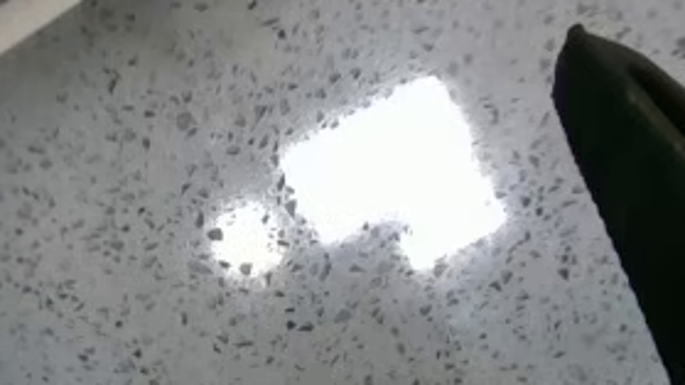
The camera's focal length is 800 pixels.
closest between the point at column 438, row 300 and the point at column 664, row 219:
point at column 664, row 219
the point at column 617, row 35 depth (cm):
24.7
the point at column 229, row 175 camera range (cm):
23.4
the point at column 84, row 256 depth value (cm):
23.2
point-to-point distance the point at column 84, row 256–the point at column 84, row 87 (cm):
5.2
